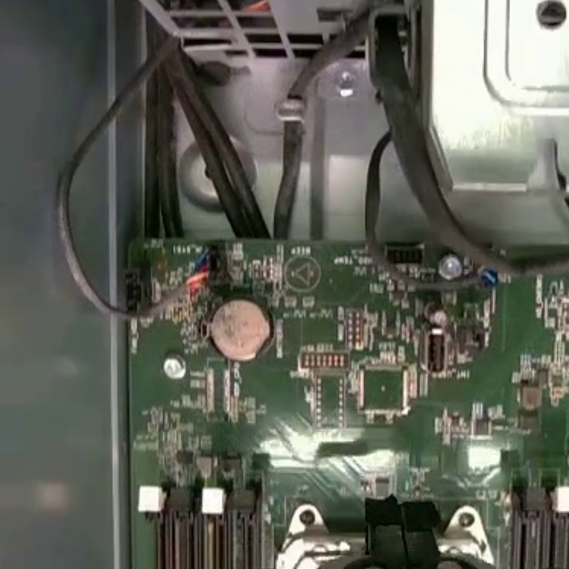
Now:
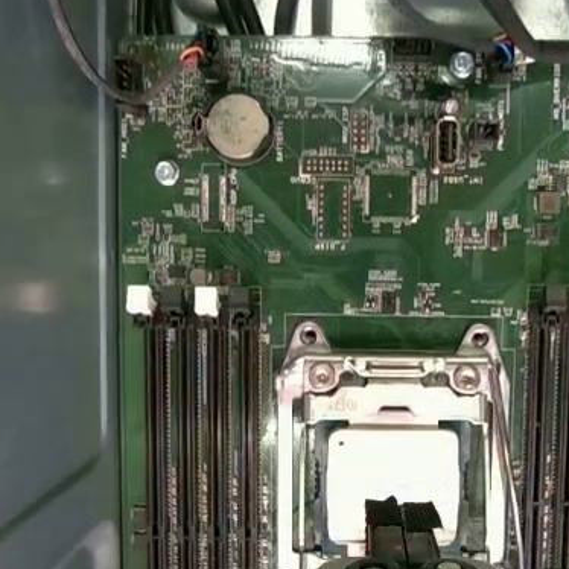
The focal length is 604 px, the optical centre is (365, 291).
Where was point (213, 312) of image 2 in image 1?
[219, 510]
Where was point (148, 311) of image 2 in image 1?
[158, 508]
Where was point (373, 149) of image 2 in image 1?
[367, 346]
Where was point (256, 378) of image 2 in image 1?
[259, 558]
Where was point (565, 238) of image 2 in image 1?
[546, 427]
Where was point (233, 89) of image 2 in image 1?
[236, 289]
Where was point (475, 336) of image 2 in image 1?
[462, 517]
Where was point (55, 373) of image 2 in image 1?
out of view
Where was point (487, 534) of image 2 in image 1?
out of view
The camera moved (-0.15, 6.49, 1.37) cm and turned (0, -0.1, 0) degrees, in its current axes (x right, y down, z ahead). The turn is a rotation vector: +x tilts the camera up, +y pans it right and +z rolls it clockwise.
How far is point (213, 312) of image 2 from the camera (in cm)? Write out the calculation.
Match in image 1: (219, 510)
Lens distortion: small
Corrected for the turn = (219, 510) rotated by (0, 0.1, 0) degrees = (220, 510)
Parallax in y = 510 - 312 = 198 px
Pixels from centre = 510 - 291 = 219 px
Depth = (focal length * move down - pixels from centre * move ahead) / parallax = (604 * 6.49 - 219 * 1.37) / 198 = (3919.96 - 300.03) / 198 = 3619.93 / 198 = 18.3 cm
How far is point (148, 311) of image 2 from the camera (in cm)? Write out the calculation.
Match in image 1: (158, 508)
Lens distortion: small
Corrected for the turn = (158, 508) rotated by (0, 0.1, 0) degrees = (159, 508)
Parallax in y = 508 - 311 = 197 px
Pixels from centre = 508 - 291 = 217 px
Depth = (focal length * move down - pixels from centre * move ahead) / parallax = (604 * 6.49 - 217 * 1.37) / 197 = (3919.96 - 297.29) / 197 = 3622.67 / 197 = 18.4 cm
